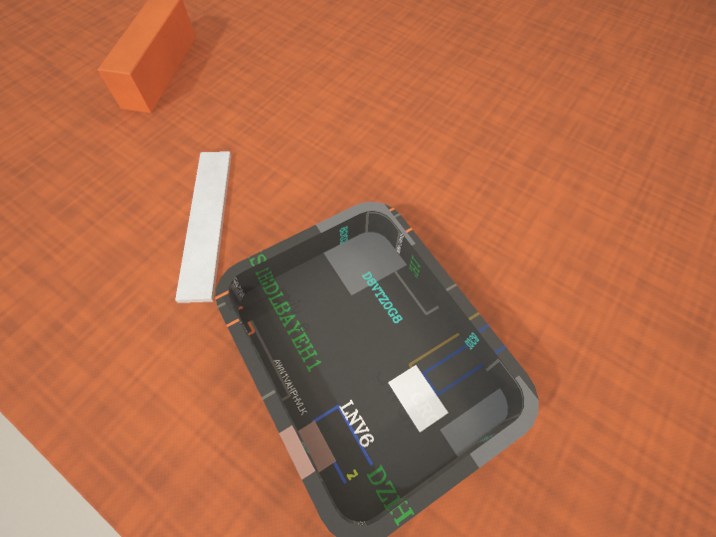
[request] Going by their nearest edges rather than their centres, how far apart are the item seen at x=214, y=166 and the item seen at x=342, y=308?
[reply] 0.5 inches.
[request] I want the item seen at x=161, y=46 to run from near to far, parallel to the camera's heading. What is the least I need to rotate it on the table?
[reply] 9 degrees.
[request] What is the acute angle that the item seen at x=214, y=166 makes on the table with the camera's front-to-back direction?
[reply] 4 degrees.
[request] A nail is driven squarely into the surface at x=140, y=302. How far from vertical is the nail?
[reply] 0 degrees.
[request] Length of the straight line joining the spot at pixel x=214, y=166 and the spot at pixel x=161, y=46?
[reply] 5.2 inches.
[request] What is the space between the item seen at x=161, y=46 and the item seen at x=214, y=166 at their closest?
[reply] 2.9 inches.
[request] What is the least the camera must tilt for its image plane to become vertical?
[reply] 62 degrees.
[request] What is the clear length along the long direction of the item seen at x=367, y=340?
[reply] 6.1 inches.
